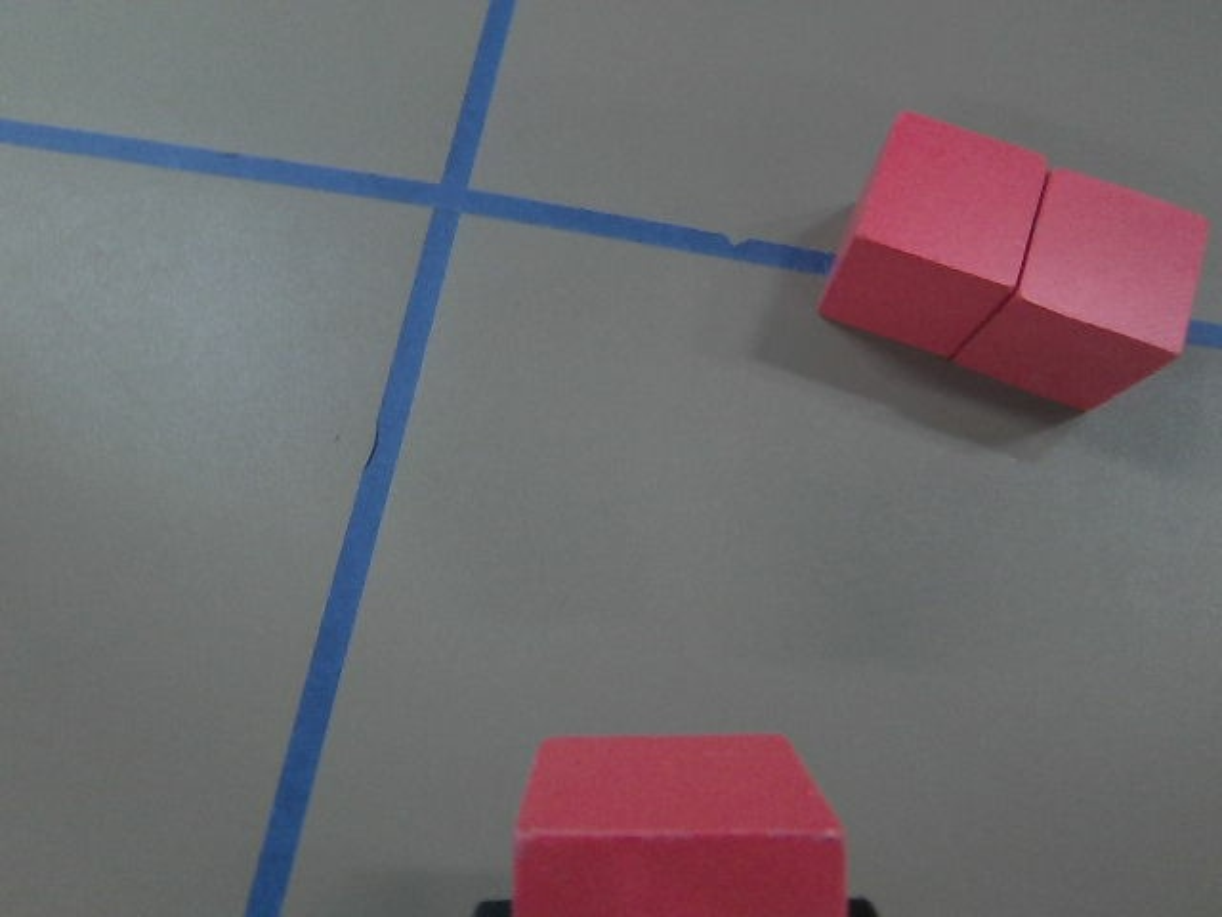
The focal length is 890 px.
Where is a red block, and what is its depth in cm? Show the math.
Pixel: (930, 253)
Edges: (902, 340), (972, 132)
Span in pixels = √((972 - 902)² + (340 - 132)²) = 219 px
Physical span ≈ 6.8 cm
Depth = focal length × physical span / span in pixels = 890 × 6.8 / 219 = 27.6 cm
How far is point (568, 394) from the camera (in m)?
0.299
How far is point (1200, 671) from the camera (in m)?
0.277
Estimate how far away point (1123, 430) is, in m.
0.299
